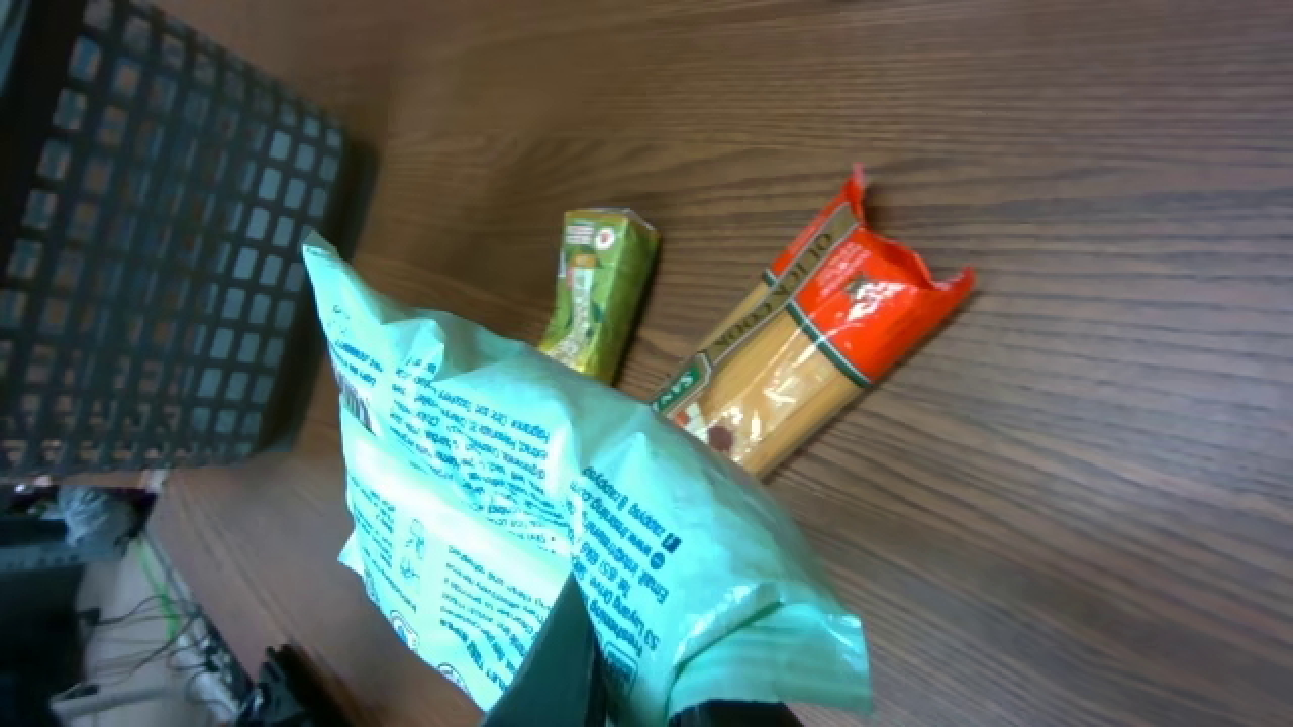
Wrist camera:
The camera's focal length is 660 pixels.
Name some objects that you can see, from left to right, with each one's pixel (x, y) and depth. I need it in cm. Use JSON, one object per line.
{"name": "dark gray plastic basket", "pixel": [160, 190], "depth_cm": 50.6}
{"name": "green juice box", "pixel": [607, 257], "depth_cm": 39.2}
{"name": "red pasta packet", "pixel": [845, 301], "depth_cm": 29.5}

